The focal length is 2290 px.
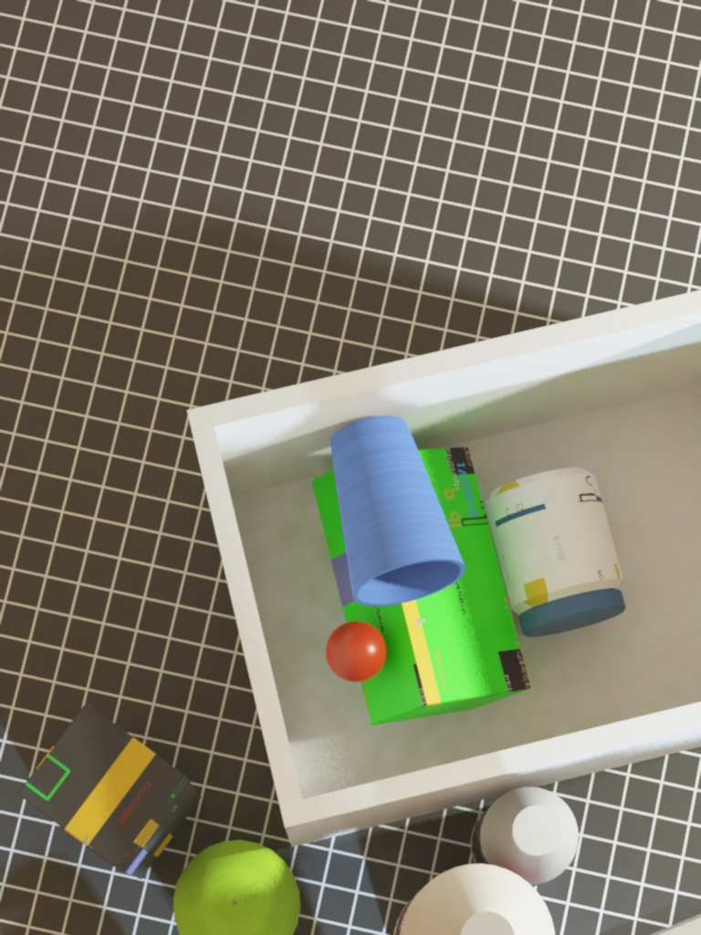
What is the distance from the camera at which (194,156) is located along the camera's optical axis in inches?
65.71

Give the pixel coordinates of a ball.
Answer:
(356, 651)

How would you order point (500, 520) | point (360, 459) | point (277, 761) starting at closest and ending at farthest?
point (277, 761), point (360, 459), point (500, 520)

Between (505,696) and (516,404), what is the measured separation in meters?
0.20

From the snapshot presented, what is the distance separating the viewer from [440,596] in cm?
151.4

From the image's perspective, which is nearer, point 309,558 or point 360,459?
point 360,459

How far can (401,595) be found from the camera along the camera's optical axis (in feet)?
4.86

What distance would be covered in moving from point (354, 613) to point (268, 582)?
0.09 metres

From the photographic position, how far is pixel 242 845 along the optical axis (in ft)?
4.95

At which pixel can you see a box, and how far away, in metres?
(110,793), 1.388 metres

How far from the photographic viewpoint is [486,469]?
1.62m

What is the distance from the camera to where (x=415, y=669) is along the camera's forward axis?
1.48 metres

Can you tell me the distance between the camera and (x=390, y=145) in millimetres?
1672

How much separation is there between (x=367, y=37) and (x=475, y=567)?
1.370ft

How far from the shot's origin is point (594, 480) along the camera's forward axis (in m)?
1.56

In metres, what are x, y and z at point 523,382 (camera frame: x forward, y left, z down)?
(1.485, -0.112, -0.055)

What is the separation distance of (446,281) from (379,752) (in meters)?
0.34

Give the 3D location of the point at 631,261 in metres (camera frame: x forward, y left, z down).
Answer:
(1.654, -0.203, -0.149)
